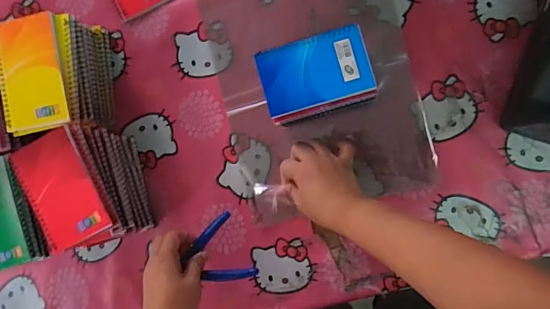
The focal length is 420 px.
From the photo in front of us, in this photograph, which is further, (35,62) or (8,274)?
(8,274)

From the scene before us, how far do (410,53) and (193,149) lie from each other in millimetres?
319

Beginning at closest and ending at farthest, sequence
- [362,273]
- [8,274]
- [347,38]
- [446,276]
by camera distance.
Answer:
1. [446,276]
2. [347,38]
3. [362,273]
4. [8,274]

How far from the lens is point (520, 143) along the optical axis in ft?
1.726

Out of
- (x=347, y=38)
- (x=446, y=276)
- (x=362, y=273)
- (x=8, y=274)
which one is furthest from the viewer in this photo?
(x=8, y=274)

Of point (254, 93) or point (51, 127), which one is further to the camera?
point (254, 93)

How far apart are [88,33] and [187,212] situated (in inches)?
10.64

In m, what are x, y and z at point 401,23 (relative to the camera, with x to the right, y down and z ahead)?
(0.166, -0.172, 0.542)

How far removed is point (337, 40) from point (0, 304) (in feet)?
2.002

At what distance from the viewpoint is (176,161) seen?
59.3 centimetres

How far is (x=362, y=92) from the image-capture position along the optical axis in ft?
1.636

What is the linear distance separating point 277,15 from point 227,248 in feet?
1.071

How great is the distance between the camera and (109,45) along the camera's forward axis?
0.598 metres

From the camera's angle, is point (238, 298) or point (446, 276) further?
point (238, 298)

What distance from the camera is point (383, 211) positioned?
44.8cm

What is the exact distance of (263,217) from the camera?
57.8 cm

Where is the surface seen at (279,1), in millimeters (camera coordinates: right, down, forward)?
(7, -206, 563)

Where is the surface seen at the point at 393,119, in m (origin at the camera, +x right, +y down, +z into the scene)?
(0.155, -0.046, 0.544)

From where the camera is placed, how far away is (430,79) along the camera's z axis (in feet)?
1.764

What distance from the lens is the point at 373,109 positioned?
1.796 feet

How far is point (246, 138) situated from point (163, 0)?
22.4 centimetres

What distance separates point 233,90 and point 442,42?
28.4cm

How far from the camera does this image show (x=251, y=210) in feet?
1.905
